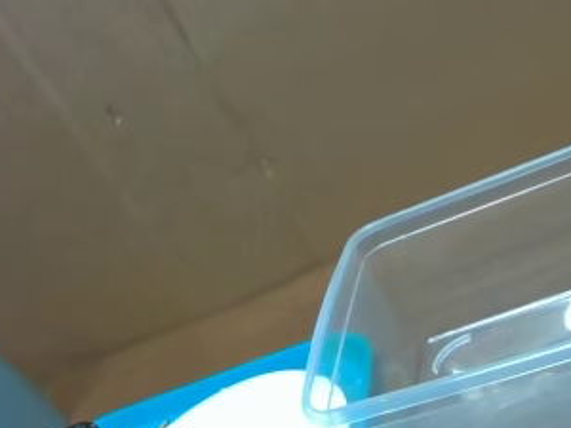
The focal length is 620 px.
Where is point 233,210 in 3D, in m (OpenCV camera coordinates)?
(-0.048, -0.003, 0.638)

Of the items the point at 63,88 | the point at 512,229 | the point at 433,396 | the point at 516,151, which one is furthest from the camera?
the point at 63,88

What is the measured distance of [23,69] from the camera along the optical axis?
61.5 cm

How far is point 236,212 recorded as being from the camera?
63.8cm

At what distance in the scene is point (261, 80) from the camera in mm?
579

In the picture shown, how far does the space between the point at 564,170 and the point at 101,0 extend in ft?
1.38

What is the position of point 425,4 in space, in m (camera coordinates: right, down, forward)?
(0.121, -0.181, 0.525)

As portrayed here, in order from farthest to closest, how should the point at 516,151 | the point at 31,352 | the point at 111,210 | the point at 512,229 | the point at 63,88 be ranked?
the point at 31,352 > the point at 111,210 > the point at 63,88 > the point at 516,151 > the point at 512,229

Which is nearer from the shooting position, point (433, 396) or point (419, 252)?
point (433, 396)

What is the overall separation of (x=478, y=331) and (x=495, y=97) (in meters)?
0.24

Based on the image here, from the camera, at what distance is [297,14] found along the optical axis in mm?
549

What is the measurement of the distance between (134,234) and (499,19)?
0.41 meters

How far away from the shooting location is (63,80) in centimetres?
61.3

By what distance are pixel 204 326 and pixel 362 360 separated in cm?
36.5

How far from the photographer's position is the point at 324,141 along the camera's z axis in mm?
592

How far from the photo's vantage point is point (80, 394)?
685 millimetres

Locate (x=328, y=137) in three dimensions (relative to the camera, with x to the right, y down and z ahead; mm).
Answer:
(43, -72, 589)

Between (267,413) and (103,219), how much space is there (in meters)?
0.32

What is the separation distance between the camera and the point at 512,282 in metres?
0.40

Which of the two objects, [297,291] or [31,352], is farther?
[31,352]

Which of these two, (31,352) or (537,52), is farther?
(31,352)

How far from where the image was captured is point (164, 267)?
2.229 feet

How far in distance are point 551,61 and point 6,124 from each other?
510mm
